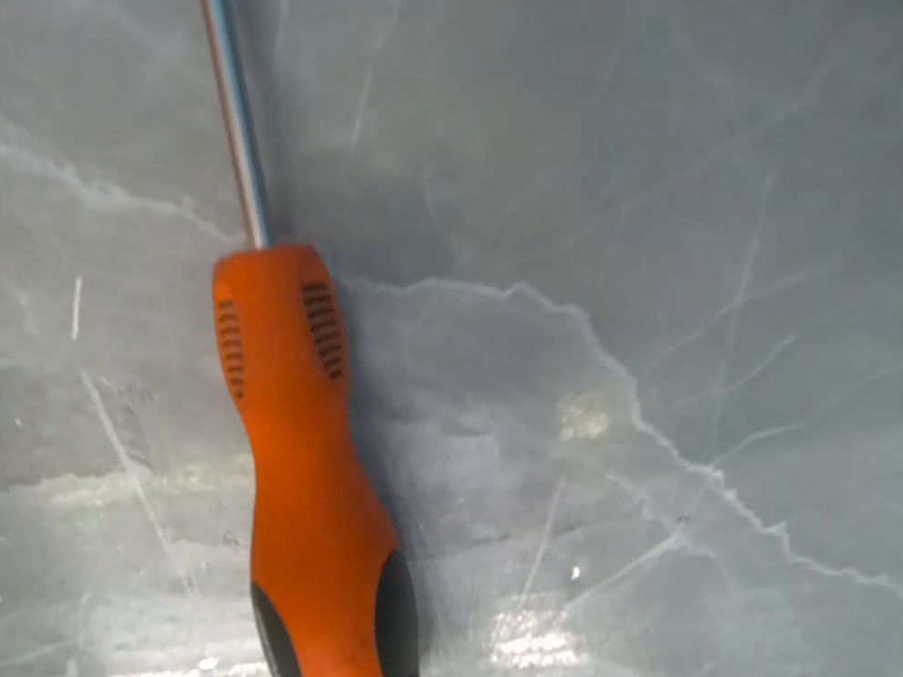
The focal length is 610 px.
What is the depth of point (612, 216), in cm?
11.6
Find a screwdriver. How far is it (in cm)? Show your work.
Pixel: (331, 588)
Endpoints: (219, 354), (343, 323)
Size in the image = sqrt((343 - 219)**2 + (354 - 323)**2) = 128 px
Real size ~ 2.3 cm
Distance from the camera = focal length * real size / size in the image = 610 * 2.3 / 128 = 11.0 cm
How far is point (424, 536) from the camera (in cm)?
13.4
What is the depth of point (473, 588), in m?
0.14
